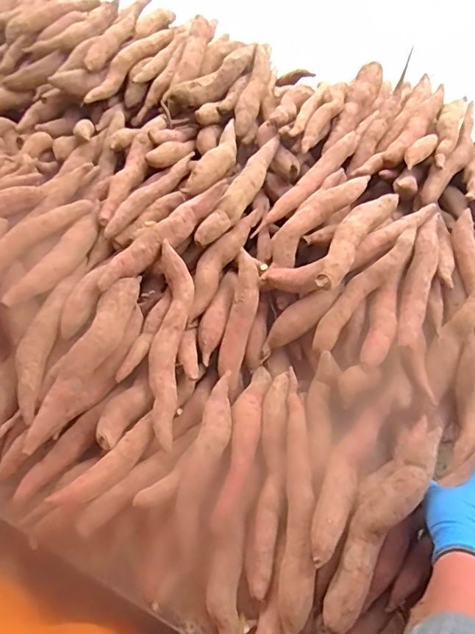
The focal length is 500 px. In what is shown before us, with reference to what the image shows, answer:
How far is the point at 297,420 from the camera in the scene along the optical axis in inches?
23.06

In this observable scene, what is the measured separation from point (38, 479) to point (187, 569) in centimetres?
20.6

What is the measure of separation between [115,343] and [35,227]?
20.5cm

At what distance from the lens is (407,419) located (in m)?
0.58

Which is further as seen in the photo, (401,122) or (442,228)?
(401,122)

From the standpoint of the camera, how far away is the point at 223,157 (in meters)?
0.73

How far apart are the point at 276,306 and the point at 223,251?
103 mm

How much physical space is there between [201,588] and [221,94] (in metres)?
0.74

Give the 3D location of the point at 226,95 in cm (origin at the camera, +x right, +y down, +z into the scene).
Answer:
(-1.9, -37.8, 85.0)

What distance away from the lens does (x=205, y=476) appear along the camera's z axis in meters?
0.55

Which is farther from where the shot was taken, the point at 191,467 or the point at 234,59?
the point at 234,59

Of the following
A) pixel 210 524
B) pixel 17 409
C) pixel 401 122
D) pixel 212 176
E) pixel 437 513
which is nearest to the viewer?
pixel 437 513

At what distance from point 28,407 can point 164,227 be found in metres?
0.28

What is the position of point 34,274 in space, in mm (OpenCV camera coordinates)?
(-252, -52, 617)

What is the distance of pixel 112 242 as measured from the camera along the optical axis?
0.71m

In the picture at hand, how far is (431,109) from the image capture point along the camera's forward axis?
2.559ft

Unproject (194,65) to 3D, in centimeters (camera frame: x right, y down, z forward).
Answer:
(-7.4, -43.4, 86.1)

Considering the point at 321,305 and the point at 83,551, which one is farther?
the point at 321,305

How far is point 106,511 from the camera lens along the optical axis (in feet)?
1.78

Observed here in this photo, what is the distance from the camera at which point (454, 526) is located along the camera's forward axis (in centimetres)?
44.8

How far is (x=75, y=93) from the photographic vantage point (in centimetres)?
85.2

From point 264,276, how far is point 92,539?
371mm

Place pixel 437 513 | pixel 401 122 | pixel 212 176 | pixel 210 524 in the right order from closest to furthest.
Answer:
pixel 437 513 < pixel 210 524 < pixel 212 176 < pixel 401 122
